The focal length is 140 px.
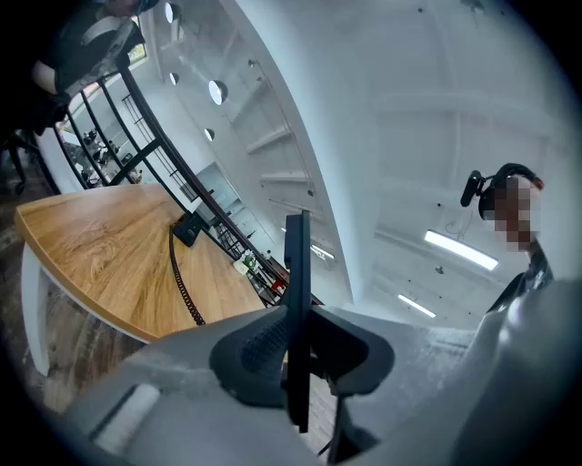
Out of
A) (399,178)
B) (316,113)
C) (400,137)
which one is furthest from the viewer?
(399,178)

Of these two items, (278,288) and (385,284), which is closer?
(278,288)

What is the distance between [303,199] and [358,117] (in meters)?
3.063

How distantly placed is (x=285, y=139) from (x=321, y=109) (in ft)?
8.056

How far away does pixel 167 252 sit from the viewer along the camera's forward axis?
372 mm

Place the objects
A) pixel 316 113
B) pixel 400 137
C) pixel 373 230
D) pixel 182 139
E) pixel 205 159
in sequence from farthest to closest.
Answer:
pixel 205 159, pixel 182 139, pixel 373 230, pixel 400 137, pixel 316 113

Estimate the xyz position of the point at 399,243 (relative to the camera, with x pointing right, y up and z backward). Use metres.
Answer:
(2.549, -0.212, -2.829)

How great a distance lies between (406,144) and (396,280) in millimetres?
3819

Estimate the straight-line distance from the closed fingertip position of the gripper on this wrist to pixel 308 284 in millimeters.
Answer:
13

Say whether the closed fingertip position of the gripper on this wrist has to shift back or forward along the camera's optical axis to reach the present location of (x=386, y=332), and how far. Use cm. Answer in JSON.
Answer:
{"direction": "back", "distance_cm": 5.7}

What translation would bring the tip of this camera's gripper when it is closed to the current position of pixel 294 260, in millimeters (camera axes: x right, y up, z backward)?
(-8, 31, -5)

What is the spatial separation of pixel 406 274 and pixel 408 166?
2.959 metres

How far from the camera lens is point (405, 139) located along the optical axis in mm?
1606

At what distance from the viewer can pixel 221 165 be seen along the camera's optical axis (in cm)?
487.8

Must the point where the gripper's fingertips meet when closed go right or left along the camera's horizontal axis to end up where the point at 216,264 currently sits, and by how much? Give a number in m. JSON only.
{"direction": "left", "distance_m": 0.469}

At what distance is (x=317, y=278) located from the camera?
5.490 metres

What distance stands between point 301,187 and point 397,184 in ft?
8.856

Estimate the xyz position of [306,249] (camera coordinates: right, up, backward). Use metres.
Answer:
(0.011, -0.013, -0.119)

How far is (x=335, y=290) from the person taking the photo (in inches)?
192.84

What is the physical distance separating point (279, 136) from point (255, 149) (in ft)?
5.907

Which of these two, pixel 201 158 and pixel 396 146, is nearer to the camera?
pixel 396 146

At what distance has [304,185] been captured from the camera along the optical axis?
13.172ft

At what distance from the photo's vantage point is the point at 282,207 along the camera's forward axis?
5747 mm

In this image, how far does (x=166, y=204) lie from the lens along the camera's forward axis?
639 millimetres

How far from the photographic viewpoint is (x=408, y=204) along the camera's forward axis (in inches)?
88.13

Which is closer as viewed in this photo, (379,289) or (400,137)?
(400,137)

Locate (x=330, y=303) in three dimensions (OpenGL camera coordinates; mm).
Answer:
(1350, -2527, -4640)
